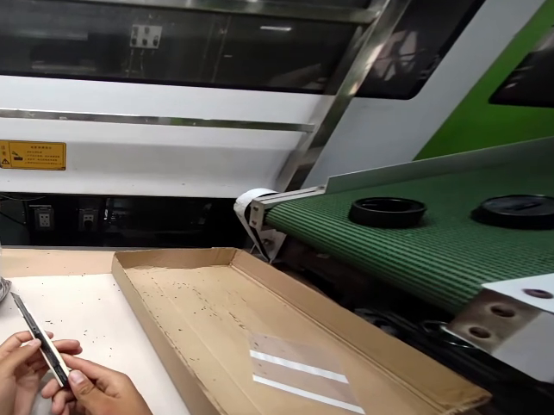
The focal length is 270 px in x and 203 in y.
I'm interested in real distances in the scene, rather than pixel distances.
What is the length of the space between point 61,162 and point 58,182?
0.204ft

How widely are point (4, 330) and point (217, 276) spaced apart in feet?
1.576

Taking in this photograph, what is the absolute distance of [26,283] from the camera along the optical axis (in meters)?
0.379

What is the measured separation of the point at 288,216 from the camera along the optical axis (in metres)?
0.601

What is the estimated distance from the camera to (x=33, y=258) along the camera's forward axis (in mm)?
472

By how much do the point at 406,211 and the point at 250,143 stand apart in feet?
1.124

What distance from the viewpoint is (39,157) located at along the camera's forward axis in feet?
1.544

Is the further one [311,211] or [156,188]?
[156,188]

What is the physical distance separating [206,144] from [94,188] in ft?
0.907

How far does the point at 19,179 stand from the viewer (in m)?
0.458

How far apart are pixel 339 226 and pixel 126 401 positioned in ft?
1.425

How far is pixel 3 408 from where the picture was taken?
137 millimetres

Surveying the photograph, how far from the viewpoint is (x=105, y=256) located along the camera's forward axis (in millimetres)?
593

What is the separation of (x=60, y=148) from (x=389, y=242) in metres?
0.585

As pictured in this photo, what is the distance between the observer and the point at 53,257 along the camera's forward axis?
505 mm

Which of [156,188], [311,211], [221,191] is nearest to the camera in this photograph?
[311,211]

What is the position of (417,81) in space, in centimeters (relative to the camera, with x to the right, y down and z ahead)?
(22.4, -31.9, 85.6)

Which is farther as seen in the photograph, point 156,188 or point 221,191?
point 221,191

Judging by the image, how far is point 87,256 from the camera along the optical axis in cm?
56.2

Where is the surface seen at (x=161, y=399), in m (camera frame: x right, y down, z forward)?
(-0.102, 0.303, 0.289)

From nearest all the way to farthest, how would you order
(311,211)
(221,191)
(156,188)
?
(311,211) → (156,188) → (221,191)

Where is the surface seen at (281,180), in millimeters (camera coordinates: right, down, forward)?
(11, -87, 820)
